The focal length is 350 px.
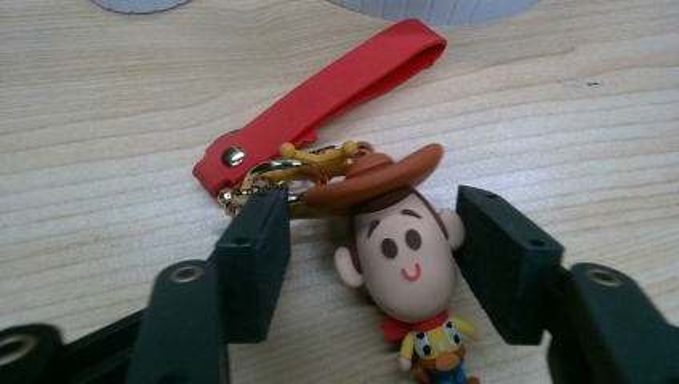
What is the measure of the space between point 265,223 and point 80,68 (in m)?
0.121

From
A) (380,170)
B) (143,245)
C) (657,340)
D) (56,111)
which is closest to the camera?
(657,340)

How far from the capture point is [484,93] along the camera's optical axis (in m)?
0.140

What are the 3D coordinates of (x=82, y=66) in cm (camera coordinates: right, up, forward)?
(-10.2, 5.0, 13.7)

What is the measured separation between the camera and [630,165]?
0.127 meters

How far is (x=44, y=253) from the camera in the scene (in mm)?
104

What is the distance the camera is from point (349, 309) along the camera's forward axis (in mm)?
101

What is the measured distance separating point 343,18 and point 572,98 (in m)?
0.103

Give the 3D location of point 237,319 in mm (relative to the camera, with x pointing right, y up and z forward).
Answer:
(-20, -25, 67)

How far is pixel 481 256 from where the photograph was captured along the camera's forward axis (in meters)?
0.080

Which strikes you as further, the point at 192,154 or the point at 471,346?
the point at 192,154

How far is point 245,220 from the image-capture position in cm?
7.4

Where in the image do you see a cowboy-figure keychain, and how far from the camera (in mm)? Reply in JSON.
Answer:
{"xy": [404, 260], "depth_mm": 76}

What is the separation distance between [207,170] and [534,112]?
12.5cm

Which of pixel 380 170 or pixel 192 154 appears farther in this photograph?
pixel 192 154

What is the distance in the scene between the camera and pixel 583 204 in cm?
11.9

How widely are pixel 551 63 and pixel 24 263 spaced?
0.207m

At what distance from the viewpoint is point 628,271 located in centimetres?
10.9
